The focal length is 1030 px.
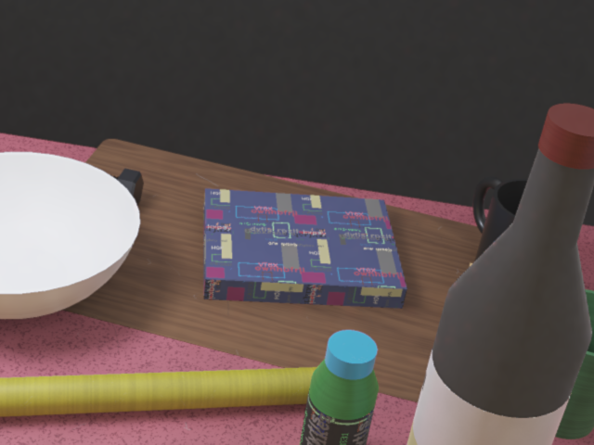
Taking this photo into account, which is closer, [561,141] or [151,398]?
[561,141]

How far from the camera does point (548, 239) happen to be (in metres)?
0.479

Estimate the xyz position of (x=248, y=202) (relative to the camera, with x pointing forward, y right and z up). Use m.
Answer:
(0.874, -0.041, 0.017)

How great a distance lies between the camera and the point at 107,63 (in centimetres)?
127.1

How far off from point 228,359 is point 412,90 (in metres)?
0.602

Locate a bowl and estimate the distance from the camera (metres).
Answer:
[25,233], 0.823 metres

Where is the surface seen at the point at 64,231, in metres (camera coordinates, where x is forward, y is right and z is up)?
(0.823, -0.185, -0.007)

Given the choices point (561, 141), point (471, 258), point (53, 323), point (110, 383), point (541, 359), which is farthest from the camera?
point (471, 258)

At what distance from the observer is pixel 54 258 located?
0.808m

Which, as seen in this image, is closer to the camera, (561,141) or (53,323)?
(561,141)

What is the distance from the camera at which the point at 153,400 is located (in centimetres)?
67.8

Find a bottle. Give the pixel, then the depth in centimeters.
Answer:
(342, 392), 61.7 centimeters

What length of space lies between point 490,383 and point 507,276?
0.182ft

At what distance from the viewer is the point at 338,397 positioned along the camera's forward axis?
0.618m

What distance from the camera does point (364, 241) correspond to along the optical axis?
84.8cm

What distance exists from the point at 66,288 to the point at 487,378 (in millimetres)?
318

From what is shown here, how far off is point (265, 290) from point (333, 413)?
7.38 inches

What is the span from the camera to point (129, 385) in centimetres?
67.6

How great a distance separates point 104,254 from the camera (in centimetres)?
79.4

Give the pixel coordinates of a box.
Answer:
[300,249]
